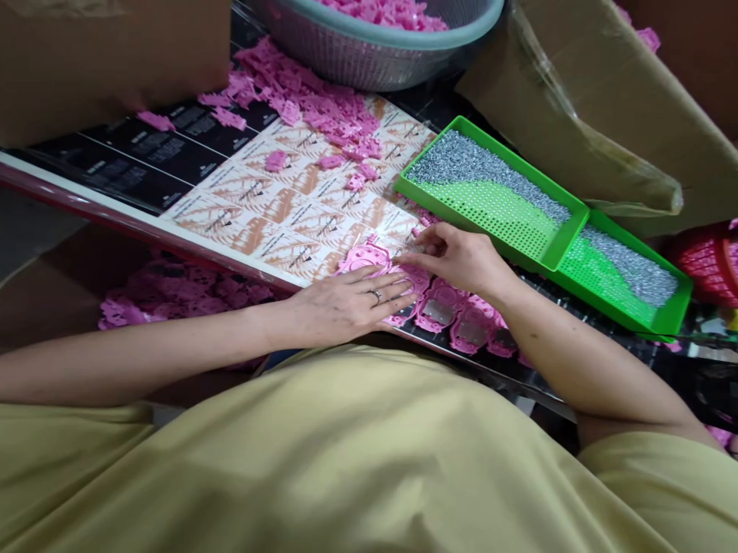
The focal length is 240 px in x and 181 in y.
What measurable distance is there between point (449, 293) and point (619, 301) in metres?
0.290

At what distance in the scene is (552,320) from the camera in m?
0.202

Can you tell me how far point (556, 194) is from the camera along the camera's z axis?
0.324 metres

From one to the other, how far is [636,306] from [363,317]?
0.448m

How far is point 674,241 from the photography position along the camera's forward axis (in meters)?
0.392

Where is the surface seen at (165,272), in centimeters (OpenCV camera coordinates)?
(-47.7, -1.4, 60.6)

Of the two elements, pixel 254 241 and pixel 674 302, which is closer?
pixel 254 241

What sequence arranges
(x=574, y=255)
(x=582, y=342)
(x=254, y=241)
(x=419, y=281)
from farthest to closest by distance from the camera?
(x=574, y=255) > (x=419, y=281) > (x=254, y=241) > (x=582, y=342)

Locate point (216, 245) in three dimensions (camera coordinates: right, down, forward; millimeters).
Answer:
(-146, -40, 244)

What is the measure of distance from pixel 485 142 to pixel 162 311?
0.760m

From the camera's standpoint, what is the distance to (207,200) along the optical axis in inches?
9.78

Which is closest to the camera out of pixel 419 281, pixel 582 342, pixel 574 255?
pixel 582 342

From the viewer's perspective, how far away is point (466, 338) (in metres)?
0.281

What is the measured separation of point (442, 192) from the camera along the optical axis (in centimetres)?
29.9

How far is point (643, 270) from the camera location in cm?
36.0

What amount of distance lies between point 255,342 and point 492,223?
1.041 ft

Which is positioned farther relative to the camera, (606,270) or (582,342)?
(606,270)

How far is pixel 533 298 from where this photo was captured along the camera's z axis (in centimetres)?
20.8

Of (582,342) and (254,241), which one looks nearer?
(582,342)

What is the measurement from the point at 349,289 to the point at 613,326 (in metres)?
0.425

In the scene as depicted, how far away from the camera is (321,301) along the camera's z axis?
21.5 cm

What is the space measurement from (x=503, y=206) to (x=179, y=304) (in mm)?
720

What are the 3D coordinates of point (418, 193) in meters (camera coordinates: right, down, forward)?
(0.059, -0.130, 0.285)
